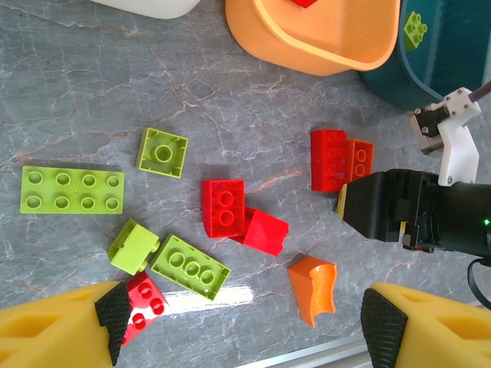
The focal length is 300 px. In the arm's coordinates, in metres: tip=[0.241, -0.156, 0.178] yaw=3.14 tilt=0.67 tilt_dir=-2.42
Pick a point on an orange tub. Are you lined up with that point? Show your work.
Orange tub: at (334, 36)
Spot straight below the gripper: (147, 231)
Gap right in the image: about 0.210 m
Gap up in the image: about 0.188 m
Image right, in the arm's axes = (cos(yaw), sin(yaw)) = (cos(3.14), sin(3.14)) = (-1.000, 0.002)
Image up, in the arm's axes = (-sin(yaw), cos(yaw)) = (-0.002, -1.000)
Move = gap right * image right + gap up * image up = 0.210 * (-1.000, 0.002) + 0.188 * (-0.002, -1.000) = (-0.210, -0.188) m
Target = tip + move = (0.241, -0.156) + (-0.210, -0.188) = (0.031, -0.344) m
Distance to move = sqrt((-0.210)^2 + (-0.188)^2) = 0.282 m
Lined up (within 0.02 m)? 0.282 >= 0.02, so no
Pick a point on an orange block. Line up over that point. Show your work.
Orange block: at (312, 276)
Spot straight below the gripper: (147, 231)
Gap right in the image: about 0.153 m
Gap up in the image: about -0.061 m
Image right, in the arm's axes = (cos(yaw), sin(yaw)) = (cos(3.14), sin(3.14)) = (-1.000, 0.002)
Image up, in the arm's axes = (-sin(yaw), cos(yaw)) = (-0.002, -1.000)
Move = gap right * image right + gap up * image up = 0.153 * (-1.000, 0.002) + (-0.061) * (-0.002, -1.000) = (-0.153, 0.061) m
Target = tip + move = (0.241, -0.156) + (-0.153, 0.061) = (0.088, -0.095) m
Distance to move = sqrt((-0.153)^2 + 0.061^2) = 0.165 m
Lined up already (within 0.02 m)? 0.165 >= 0.02, so no
